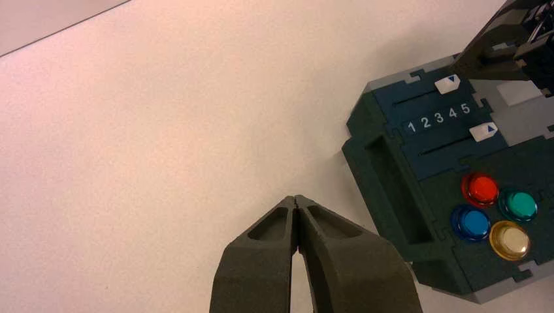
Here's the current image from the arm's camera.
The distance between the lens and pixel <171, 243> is 32.4 cm.
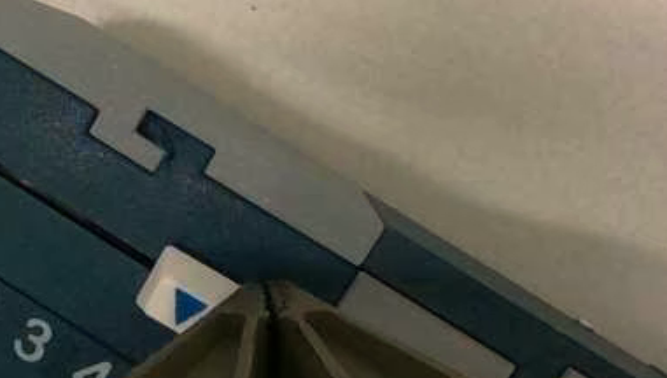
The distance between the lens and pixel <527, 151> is 23.4 cm.
